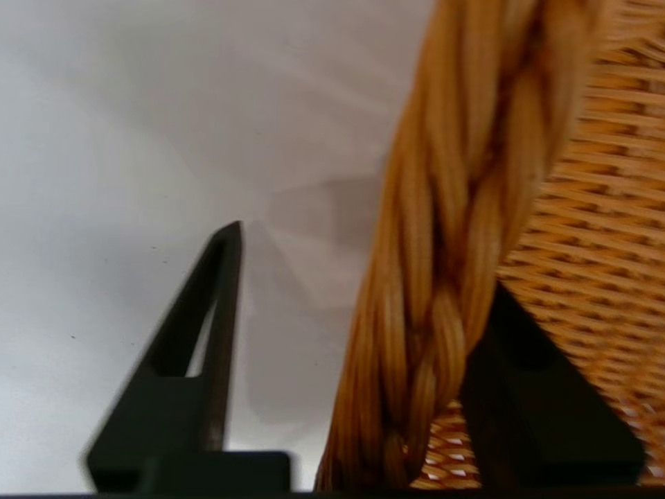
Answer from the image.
Question: Compute the depth of the spot at x=4, y=342 in camera coordinates.
[A] 14.0 centimeters
[B] 7.8 centimeters
Answer: A

Question: Range to the spot at x=339, y=192?
[A] 14.3 centimeters
[B] 7.8 centimeters
Answer: A

Question: I need to know if the spot at x=299, y=158 is closer than 10 centimeters to the camera.
[A] Yes
[B] No
Answer: B

